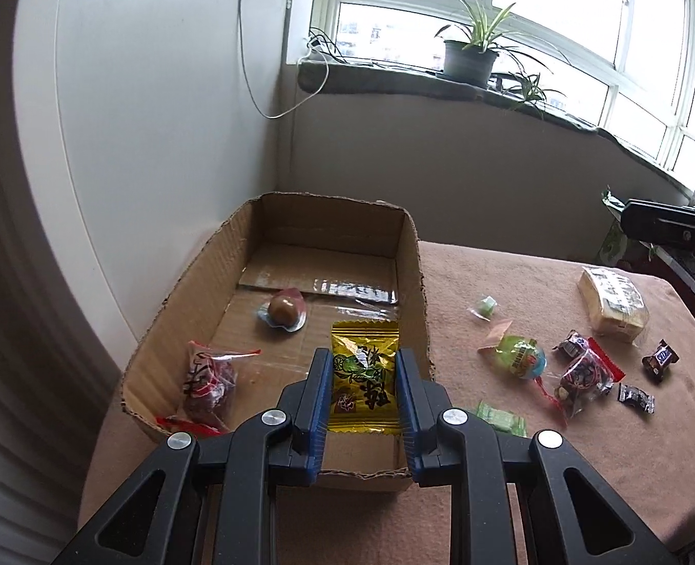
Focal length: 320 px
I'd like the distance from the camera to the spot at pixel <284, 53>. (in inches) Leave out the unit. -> 22.8
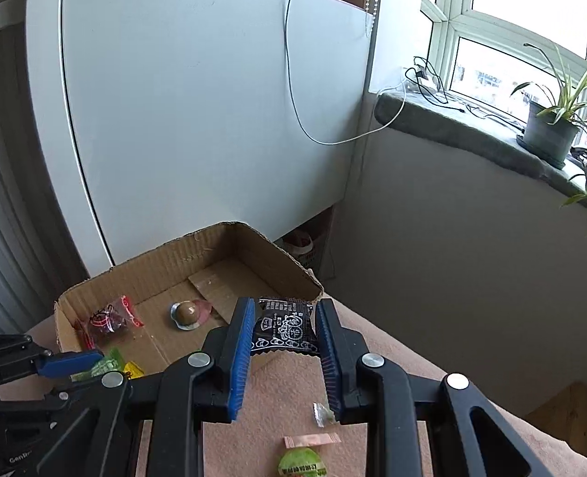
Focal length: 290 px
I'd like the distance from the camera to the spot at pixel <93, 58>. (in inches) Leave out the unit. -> 7.8
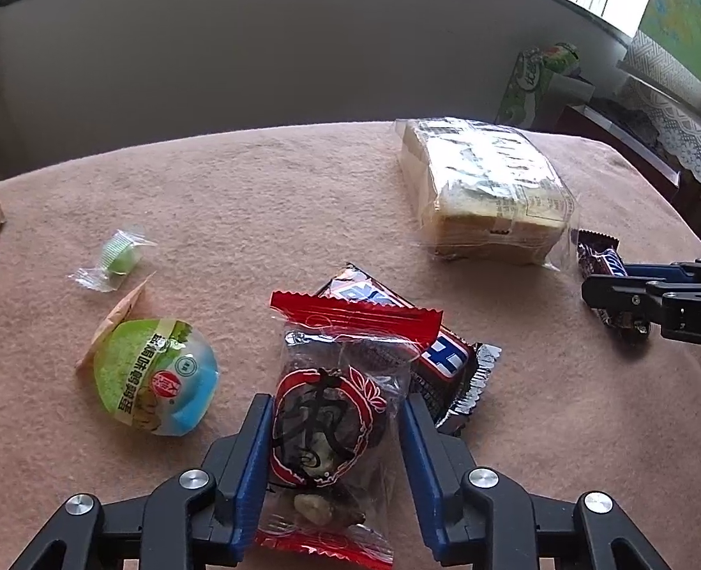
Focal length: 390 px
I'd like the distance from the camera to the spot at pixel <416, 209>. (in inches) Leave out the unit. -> 8.5
